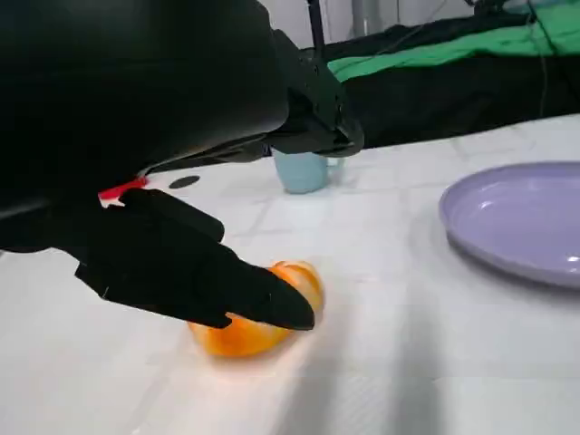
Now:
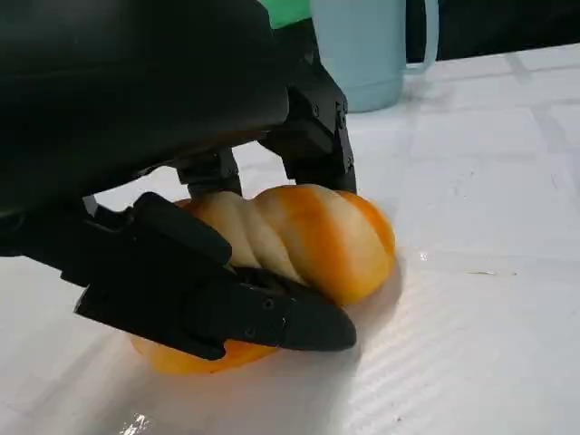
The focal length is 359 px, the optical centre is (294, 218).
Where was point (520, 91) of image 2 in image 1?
[394, 179]
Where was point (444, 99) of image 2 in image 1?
[351, 183]
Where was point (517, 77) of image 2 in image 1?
[394, 167]
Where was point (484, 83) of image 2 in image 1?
[376, 172]
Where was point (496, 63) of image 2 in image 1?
[385, 155]
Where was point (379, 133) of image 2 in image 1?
[312, 210]
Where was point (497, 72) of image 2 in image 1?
[384, 162]
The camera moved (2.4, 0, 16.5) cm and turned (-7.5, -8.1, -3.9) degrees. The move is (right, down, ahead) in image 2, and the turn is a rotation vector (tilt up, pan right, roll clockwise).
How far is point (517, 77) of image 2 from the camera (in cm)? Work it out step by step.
Match in image 1: (394, 167)
Lens distortion: small
Without the rotation = (394, 167) rotated by (7.5, 8.1, 3.9) degrees = (460, 123)
Disparity in x = 460 - 517 = -57 px
Pixels from centre = 460 - 294 = 166 px
Depth = (focal length * move right - pixels from centre * move ahead) / disparity = (359 * 2.4 - 166 * 16.5) / (-57) = (861.6 - 2739) / (-57) = -1877.4 / (-57) = 32.9 cm
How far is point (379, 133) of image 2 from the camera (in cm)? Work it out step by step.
Match in image 1: (312, 210)
Lens distortion: small
Without the rotation = (312, 210) rotated by (7.5, 8.1, 3.9) degrees = (366, 165)
Disparity in y = 165 - 133 = 32 px
Pixels from centre = 165 - 218 = -53 px
Depth = (focal length * move down - pixels from centre * move ahead) / disparity = (359 * 0 - (-53) * 16.5) / 32 = (0 - (-874.5)) / 32 = 874.5 / 32 = 27.3 cm
